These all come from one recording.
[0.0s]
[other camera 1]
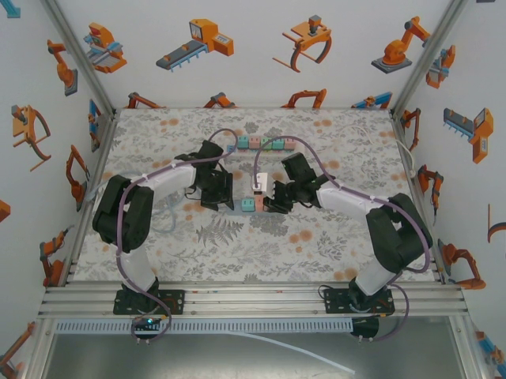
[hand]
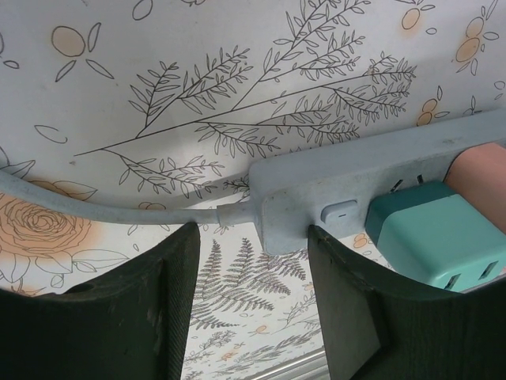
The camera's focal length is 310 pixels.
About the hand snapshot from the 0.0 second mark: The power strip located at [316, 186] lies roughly 4 cm from the fingertips.
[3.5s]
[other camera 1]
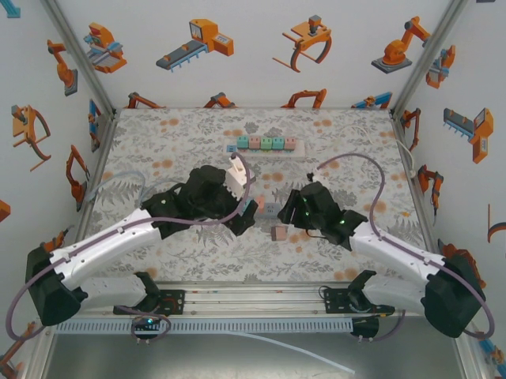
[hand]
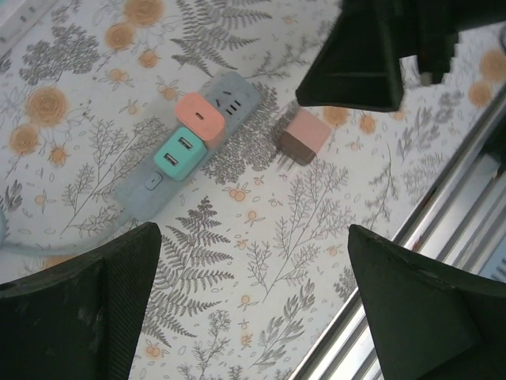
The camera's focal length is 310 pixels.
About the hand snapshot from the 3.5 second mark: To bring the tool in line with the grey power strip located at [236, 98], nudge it left.
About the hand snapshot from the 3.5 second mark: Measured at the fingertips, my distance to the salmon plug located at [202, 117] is 15 cm.
